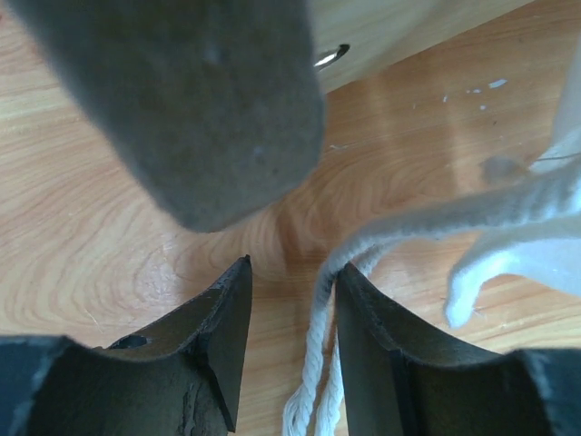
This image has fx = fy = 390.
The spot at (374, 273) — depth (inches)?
around 6.4 in
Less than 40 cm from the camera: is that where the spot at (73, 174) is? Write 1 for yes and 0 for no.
1
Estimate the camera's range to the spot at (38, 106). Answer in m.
around 0.146 m
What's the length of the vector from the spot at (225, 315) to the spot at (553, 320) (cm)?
around 15.7 cm
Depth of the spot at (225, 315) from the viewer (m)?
around 0.091 m
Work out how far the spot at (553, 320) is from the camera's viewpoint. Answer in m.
around 0.172 m
